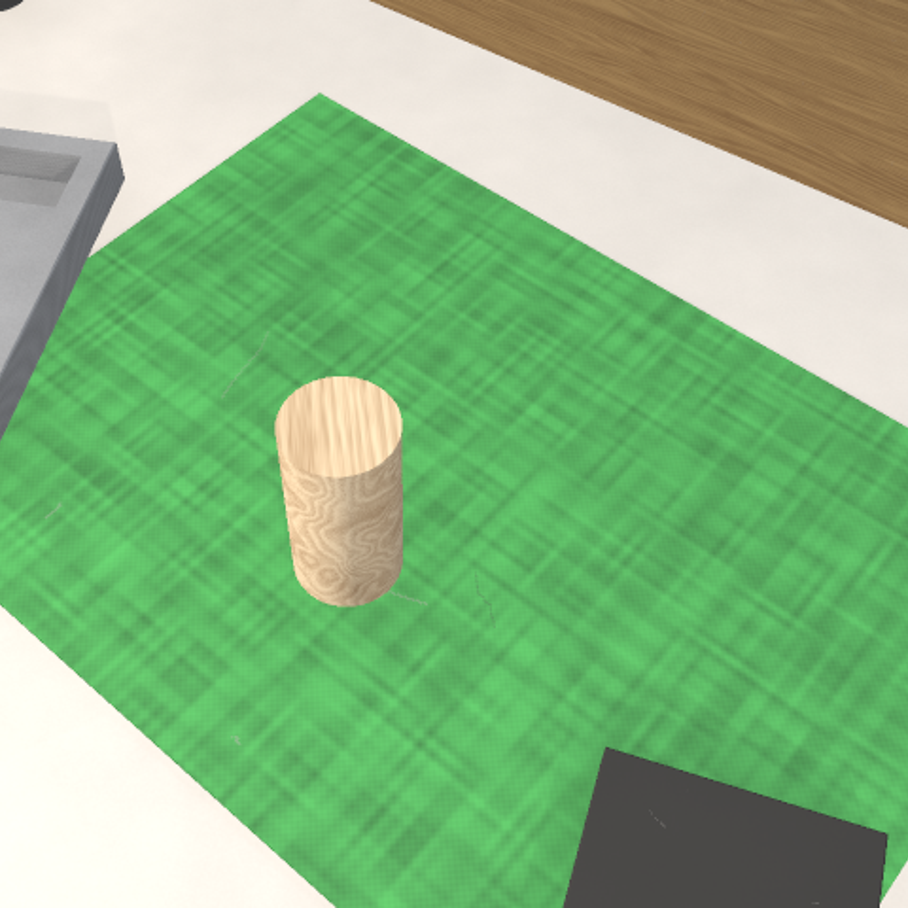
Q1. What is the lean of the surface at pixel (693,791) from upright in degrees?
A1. 90 degrees

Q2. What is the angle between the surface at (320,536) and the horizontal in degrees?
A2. 90 degrees

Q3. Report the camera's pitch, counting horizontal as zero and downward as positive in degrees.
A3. 54 degrees

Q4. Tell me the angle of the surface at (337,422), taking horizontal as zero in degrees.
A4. 0 degrees

